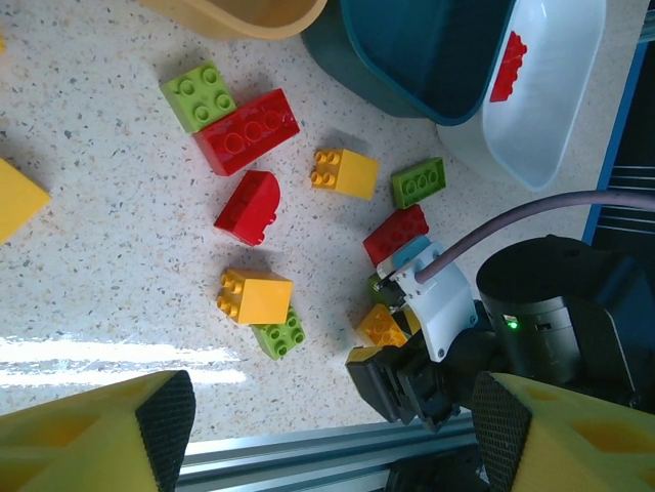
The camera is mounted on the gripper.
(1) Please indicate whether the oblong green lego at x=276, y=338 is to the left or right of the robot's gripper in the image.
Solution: left
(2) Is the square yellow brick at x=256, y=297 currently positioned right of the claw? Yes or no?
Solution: no
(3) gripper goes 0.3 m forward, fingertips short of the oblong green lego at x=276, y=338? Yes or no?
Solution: no
